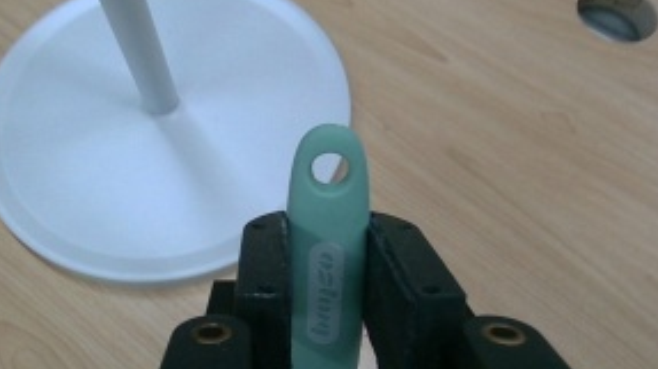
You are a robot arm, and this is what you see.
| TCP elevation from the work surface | 13 cm. |
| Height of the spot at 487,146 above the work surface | 0 cm. |
